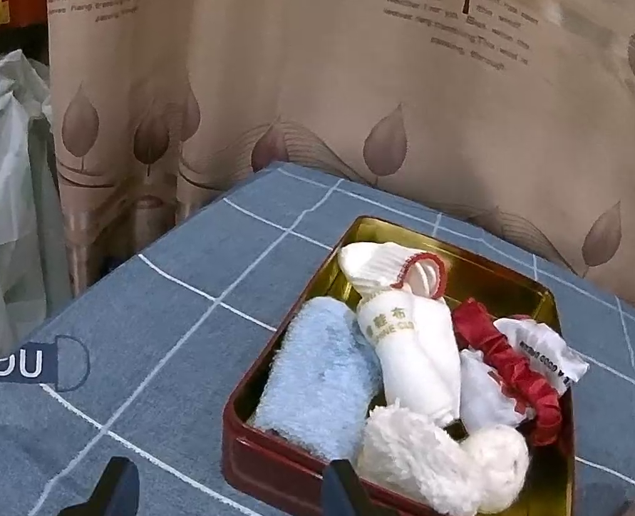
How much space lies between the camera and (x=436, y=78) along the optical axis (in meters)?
0.436

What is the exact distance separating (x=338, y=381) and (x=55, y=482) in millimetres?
154

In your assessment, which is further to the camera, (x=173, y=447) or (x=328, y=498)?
(x=173, y=447)

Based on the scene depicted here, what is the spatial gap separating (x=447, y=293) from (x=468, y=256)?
0.122ft

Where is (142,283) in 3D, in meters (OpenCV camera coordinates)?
(-0.124, 0.016, 0.293)

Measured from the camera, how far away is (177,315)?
10.97 inches

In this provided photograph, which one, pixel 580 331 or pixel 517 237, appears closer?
pixel 580 331

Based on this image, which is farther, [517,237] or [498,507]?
[517,237]

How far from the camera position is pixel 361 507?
0.086 metres

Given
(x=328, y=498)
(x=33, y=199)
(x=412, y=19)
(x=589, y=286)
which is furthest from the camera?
(x=33, y=199)

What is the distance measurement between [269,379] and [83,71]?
448mm

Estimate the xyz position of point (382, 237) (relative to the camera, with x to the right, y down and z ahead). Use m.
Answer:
(0.053, -0.018, 0.357)

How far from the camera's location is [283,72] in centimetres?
50.6

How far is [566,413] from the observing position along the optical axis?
0.696 ft

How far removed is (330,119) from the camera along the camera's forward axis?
20.25 inches

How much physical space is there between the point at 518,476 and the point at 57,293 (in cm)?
75.4

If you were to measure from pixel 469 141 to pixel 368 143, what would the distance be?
0.119m

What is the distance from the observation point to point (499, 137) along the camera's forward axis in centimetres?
44.2

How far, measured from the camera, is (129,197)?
2.081 feet

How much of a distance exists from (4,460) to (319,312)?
19.1cm

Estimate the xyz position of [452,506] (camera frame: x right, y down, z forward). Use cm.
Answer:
(5.7, 9.1, 14.4)

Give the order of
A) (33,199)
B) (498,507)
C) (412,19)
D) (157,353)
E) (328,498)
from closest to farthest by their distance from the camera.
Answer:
(328,498) < (498,507) < (157,353) < (412,19) < (33,199)

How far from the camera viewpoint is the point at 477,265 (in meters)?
0.342
